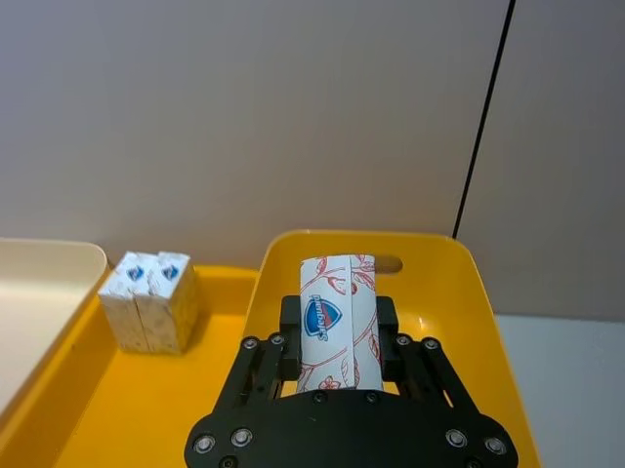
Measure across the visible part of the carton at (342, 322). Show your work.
Real size: about 3.1 cm
Endpoints: (301, 324), (378, 321)
Size in pixels = sqrt((378 - 301)^2 + (324 - 321)^2) = 77 px
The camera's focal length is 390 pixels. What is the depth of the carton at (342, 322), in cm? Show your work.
Depth = focal length * real size / size in pixels = 390 * 3.1 / 77 = 15.7 cm
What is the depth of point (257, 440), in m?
0.110
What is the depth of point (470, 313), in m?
0.367
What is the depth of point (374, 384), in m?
0.146
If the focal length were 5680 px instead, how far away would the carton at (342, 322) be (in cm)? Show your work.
Depth = focal length * real size / size in pixels = 5680 * 3.1 / 77 = 228.7 cm
